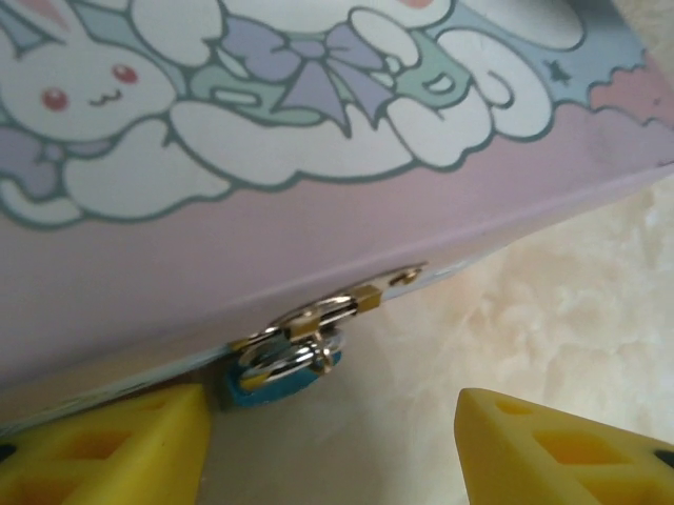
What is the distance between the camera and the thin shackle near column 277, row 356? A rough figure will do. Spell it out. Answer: Nine centimetres
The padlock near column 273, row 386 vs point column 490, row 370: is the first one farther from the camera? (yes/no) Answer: No
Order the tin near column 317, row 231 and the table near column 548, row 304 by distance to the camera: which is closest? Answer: The tin
